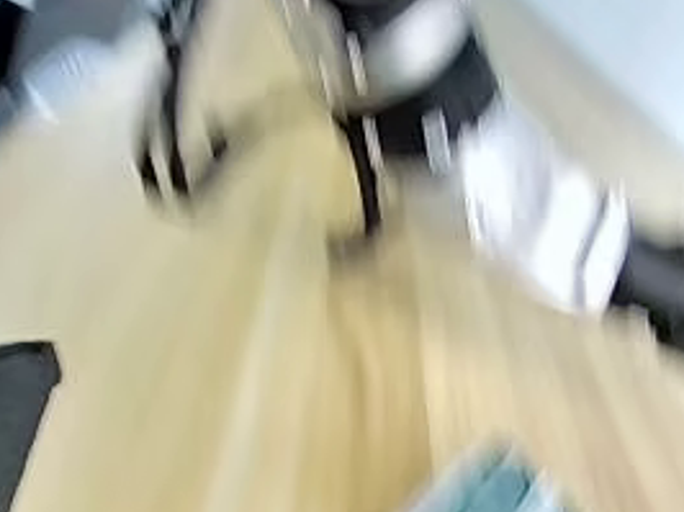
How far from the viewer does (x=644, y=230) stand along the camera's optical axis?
347 mm

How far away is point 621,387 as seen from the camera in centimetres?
48.1

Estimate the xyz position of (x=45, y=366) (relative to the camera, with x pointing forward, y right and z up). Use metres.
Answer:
(0.091, -0.034, -0.013)

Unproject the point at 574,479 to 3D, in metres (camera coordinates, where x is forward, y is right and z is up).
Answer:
(0.370, 0.113, -0.109)

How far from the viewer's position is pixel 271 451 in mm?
296

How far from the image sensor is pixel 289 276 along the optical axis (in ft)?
1.299

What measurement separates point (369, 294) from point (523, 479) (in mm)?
127

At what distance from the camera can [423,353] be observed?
399 millimetres

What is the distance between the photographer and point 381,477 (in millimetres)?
310

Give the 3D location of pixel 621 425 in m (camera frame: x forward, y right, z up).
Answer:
(0.444, 0.163, -0.099)

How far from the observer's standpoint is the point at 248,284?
1.227ft

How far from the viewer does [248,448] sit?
0.957ft

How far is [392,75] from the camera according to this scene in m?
0.313
